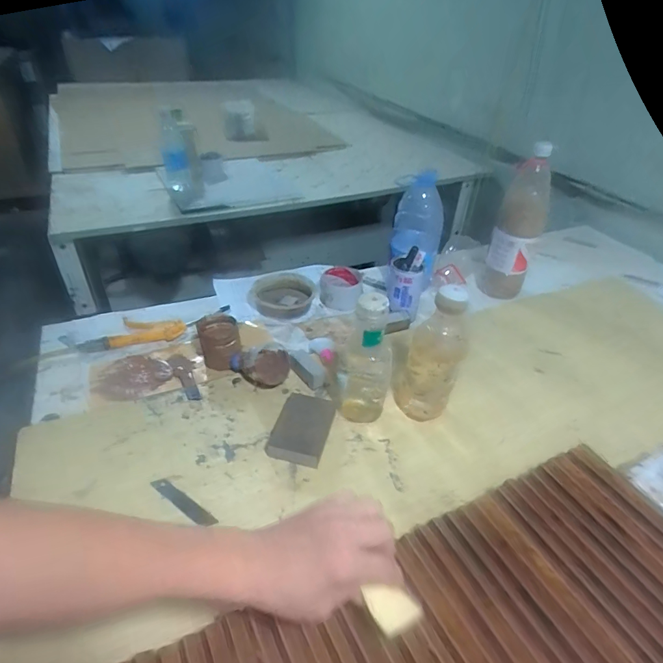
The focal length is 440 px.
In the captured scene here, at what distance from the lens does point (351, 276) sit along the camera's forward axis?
0.923 m

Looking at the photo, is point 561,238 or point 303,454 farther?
point 561,238

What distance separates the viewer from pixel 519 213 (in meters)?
0.810

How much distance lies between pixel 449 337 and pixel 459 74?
1.303 m

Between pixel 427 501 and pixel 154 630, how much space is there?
0.325 metres

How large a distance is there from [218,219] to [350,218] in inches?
25.61

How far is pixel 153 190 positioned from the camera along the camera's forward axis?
133.4 centimetres

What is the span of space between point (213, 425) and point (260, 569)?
1.062 ft

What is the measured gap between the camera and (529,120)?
1.284 metres

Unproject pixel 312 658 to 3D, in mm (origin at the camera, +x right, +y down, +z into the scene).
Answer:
(-15, 270, 362)

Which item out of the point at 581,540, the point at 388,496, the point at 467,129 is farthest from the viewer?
the point at 467,129

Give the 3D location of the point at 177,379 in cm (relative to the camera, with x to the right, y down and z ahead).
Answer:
(-24.7, 7.7, 70.3)

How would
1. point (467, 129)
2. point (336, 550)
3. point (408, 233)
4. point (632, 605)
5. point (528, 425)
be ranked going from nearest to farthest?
point (336, 550)
point (632, 605)
point (528, 425)
point (408, 233)
point (467, 129)

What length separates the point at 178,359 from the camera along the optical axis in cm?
74.8

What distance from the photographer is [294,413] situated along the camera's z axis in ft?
1.932

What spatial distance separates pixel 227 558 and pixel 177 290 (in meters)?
1.449

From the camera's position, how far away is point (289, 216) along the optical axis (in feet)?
4.287

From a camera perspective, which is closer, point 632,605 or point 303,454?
point 632,605

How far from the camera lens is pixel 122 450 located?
0.588 metres

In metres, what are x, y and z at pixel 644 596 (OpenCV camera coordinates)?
(0.297, 0.251, 0.415)

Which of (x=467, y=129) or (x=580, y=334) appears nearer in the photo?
(x=580, y=334)

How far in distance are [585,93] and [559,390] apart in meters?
0.987

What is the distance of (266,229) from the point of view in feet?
4.446
